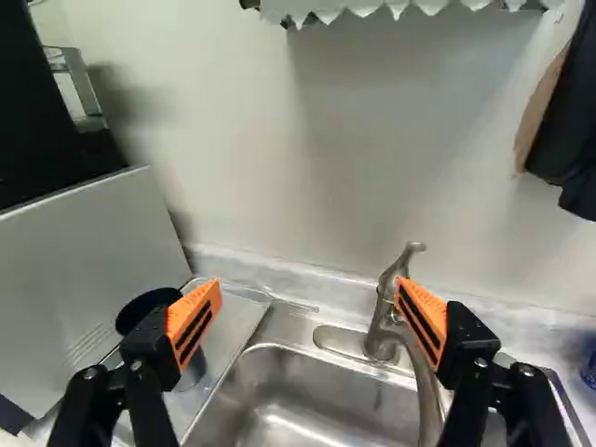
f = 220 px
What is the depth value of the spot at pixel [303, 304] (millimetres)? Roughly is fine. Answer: 529 millimetres
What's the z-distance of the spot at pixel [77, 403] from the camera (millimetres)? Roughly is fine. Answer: 85 millimetres
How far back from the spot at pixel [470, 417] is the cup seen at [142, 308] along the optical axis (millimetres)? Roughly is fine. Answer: 264 millimetres
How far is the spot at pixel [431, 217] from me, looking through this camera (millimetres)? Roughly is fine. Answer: 375 millimetres
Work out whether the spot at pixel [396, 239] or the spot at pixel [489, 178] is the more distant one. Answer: the spot at pixel [396, 239]
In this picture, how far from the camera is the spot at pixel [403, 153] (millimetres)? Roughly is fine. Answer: 341 millimetres
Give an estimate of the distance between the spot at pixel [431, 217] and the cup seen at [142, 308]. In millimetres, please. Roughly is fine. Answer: 495 millimetres
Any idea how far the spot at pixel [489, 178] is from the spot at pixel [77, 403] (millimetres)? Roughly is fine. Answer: 456 millimetres
